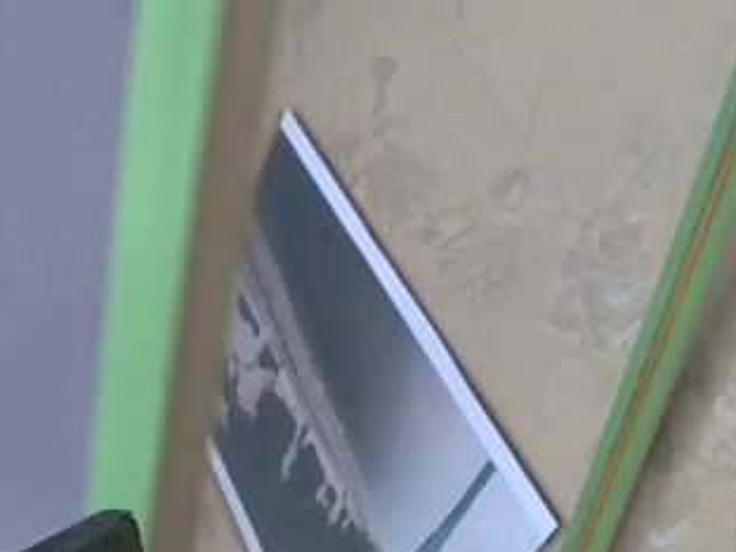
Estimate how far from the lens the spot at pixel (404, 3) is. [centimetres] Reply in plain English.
Looking through the camera, the spot at pixel (404, 3) is about 69.1 centimetres away.

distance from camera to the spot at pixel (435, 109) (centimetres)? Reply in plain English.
The spot at pixel (435, 109) has a depth from the camera of 66.3 centimetres.

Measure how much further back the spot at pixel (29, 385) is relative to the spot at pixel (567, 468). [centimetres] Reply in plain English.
The camera's distance to the spot at pixel (29, 385) is greater than its distance to the spot at pixel (567, 468) by 33.6 centimetres.

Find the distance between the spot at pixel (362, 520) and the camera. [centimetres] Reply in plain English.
As far as I can tell, the spot at pixel (362, 520) is 71.4 centimetres from the camera.

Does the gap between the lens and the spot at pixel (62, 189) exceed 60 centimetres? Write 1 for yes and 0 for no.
1

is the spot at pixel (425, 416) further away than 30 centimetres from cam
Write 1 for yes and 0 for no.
1

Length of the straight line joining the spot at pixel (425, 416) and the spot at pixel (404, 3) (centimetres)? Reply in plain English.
A straight line from the spot at pixel (425, 416) to the spot at pixel (404, 3) would be 27.2 centimetres long.

